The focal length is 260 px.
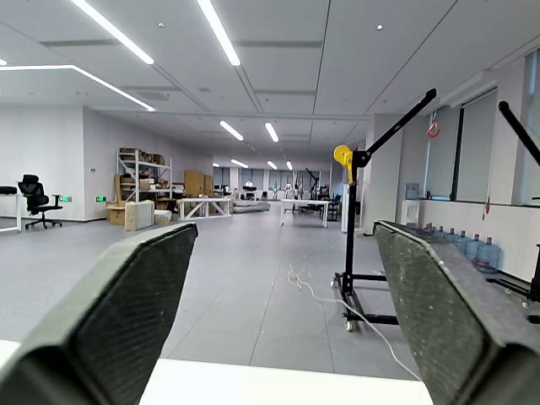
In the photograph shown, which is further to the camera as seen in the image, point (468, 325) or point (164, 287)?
point (164, 287)

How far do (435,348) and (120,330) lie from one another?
2.97 inches

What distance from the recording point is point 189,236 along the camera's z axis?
0.09 m

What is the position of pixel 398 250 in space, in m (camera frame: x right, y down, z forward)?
(0.037, 0.011, 0.081)

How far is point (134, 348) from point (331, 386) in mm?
409

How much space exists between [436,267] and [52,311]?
0.277ft

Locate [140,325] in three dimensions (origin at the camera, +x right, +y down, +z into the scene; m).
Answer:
(-0.035, 0.028, 0.065)

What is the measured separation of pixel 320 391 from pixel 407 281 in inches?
15.01

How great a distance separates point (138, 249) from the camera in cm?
6.6

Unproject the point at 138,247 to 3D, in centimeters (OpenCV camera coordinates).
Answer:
(-3.7, 0.9, 6.6)

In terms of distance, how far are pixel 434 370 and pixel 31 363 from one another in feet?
0.28

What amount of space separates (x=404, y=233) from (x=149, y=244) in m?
0.07

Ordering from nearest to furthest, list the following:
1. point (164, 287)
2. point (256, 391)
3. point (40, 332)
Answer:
point (40, 332) → point (164, 287) → point (256, 391)

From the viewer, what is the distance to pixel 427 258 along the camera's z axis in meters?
0.07

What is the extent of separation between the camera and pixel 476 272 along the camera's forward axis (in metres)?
0.06

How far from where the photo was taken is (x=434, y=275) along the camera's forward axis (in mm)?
64

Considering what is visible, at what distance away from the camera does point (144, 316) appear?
0.07m

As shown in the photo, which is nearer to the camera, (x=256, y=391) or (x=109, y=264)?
(x=109, y=264)

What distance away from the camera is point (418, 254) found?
0.07 metres

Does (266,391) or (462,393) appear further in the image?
(266,391)

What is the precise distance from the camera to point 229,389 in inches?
14.61

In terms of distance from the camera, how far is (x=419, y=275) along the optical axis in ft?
0.23

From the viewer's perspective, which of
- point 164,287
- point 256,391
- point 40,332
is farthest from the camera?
point 256,391
